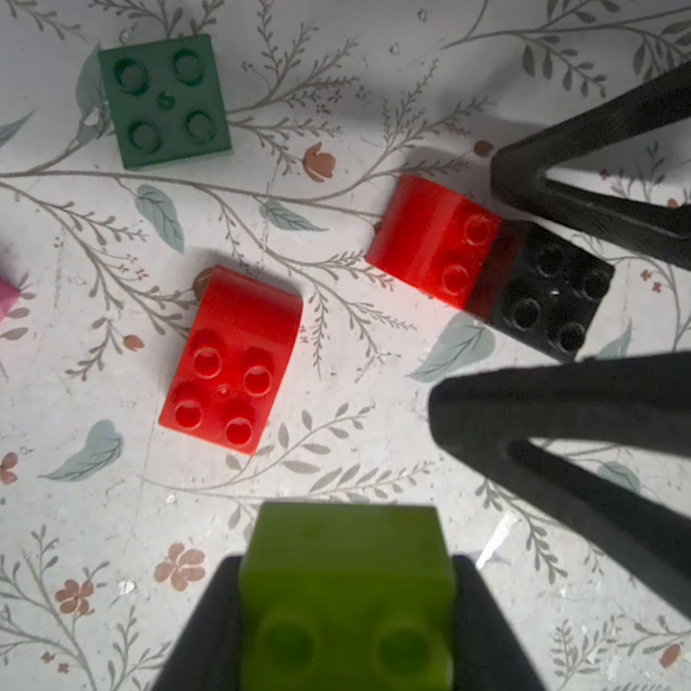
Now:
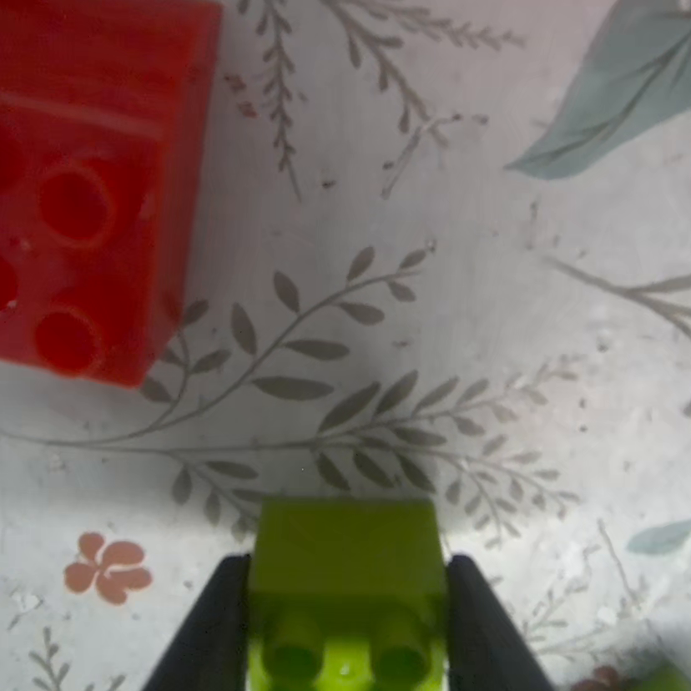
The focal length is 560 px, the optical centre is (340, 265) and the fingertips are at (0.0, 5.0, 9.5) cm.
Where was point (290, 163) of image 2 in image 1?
[318, 363]
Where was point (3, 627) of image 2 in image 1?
[106, 605]
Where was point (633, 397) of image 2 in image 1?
[454, 484]
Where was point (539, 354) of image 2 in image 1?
[414, 460]
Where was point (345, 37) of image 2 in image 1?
[349, 317]
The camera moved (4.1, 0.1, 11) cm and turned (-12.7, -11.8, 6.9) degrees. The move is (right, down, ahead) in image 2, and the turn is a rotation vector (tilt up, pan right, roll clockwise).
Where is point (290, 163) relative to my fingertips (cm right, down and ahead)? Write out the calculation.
Match in image 1: (318, 363)
Lens distortion: small
Corrected for the turn = (318, 363) rotated by (12.7, 11.8, -6.9) degrees = (438, 233)
Parallax in x = 438 - 290 = 148 px
Pixels from centre = 438 - 340 = 98 px
Depth = (focal length × move right - pixels from centre × move ahead) / parallax = (560 × 4.1 - 98 × 11) / 148 = (2296 - 1078) / 148 = 1218 / 148 = 8.2 cm
Right of the camera = (x - centre x) × depth / focal length = (290 - 340) × 8.2 / 560 = -0.7 cm
Down from the camera = (y - centre y) × depth / focal length = (163 - 265) × 8.2 / 560 = -1.5 cm
From the fingertips = (right, down, depth) - fingertips = (-0.7, -1.5, 8.2) - (0.0, 5.0, 9.5) = (-0.7, -6.5, -1.3) cm
Between the fingers? no
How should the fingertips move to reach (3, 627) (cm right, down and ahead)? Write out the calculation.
Match in image 1: (106, 605)
Lens distortion: small
Corrected for the turn = (106, 605) rotated by (12.7, 11.8, -6.9) degrees = (277, 456)
Parallax in x = 277 - 3 = 274 px
Pixels from centre = 277 - 340 = -63 px
Depth = (focal length × move right - pixels from centre × move ahead) / parallax = (560 × 4.1 - (-63) × 11) / 274 = (2296 - (-693)) / 274 = 2989 / 274 = 10.9 cm
Right of the camera ≈ -6.6 cm
Down from the camera ≈ 6.6 cm
From the fingertips = (right, down, depth) - fingertips = (-6.6, 6.6, 10.9) - (0.0, 5.0, 9.5) = (-6.6, 1.6, 1.4) cm
Between the fingers? no
